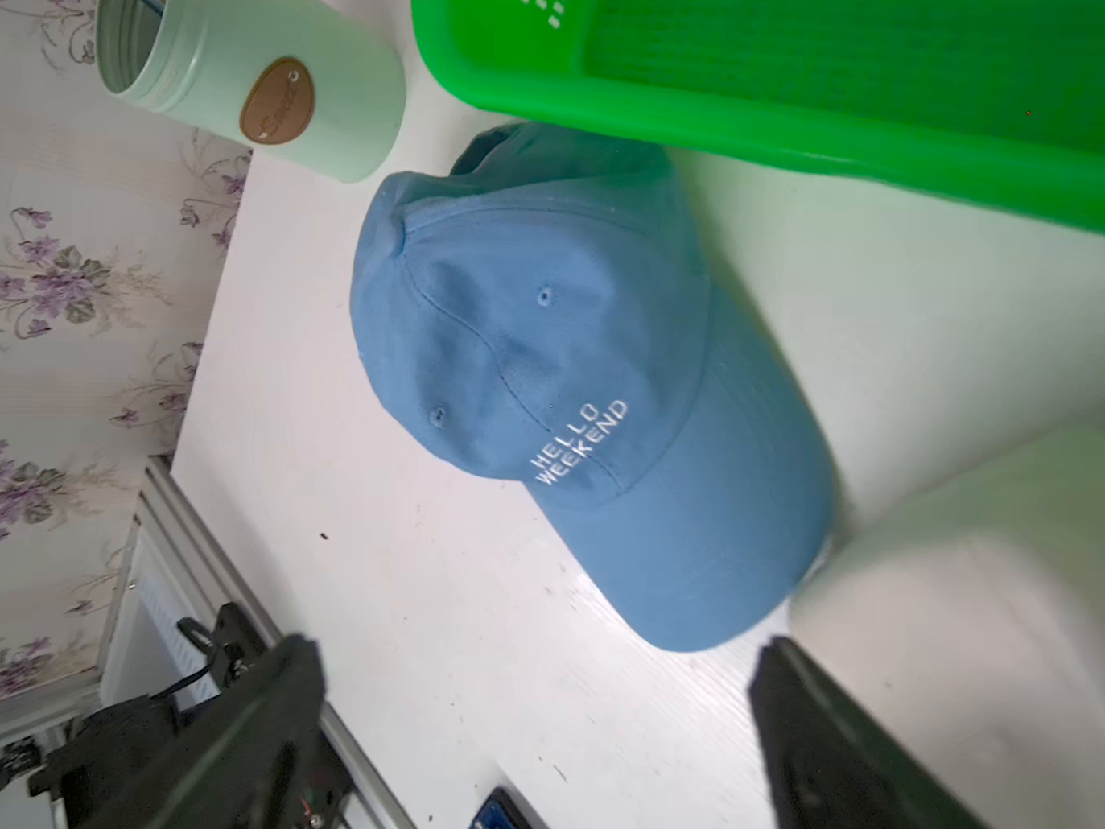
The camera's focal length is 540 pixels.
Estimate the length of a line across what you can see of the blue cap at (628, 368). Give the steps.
True size: about 14.7 cm
Endpoints: (457, 468), (741, 303)
Size in pixels = sqrt((741 - 457)^2 + (468 - 303)^2) = 328 px
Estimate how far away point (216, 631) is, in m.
0.490
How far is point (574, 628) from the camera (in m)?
0.305
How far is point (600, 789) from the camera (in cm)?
29.2
